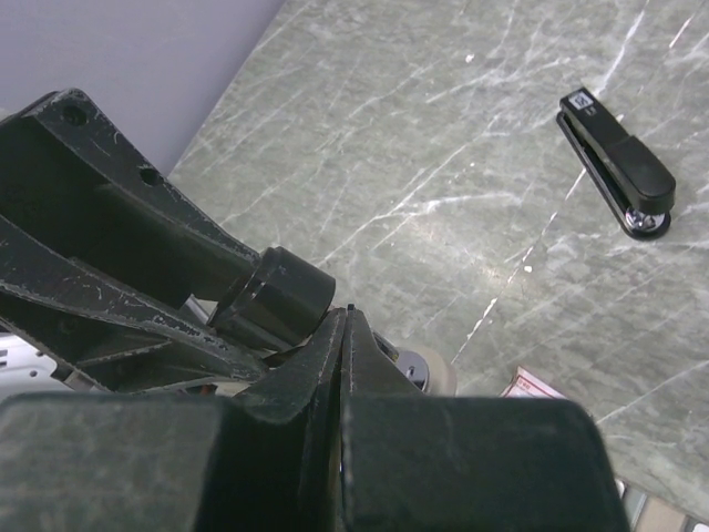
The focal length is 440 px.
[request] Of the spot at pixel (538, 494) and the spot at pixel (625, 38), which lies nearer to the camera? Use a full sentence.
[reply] Between the spot at pixel (538, 494) and the spot at pixel (625, 38), the lens is nearest to the spot at pixel (538, 494).
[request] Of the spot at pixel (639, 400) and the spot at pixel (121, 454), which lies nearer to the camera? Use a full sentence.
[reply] Between the spot at pixel (639, 400) and the spot at pixel (121, 454), the lens is nearest to the spot at pixel (121, 454).
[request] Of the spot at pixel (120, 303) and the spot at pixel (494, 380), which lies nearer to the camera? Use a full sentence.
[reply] Between the spot at pixel (120, 303) and the spot at pixel (494, 380), the lens is nearest to the spot at pixel (120, 303).
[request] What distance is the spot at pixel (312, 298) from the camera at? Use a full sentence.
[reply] The scene depth at the spot at pixel (312, 298) is 136 mm.
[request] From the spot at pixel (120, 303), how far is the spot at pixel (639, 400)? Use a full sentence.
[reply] The straight-line distance between the spot at pixel (120, 303) and the spot at pixel (639, 400) is 382 mm.
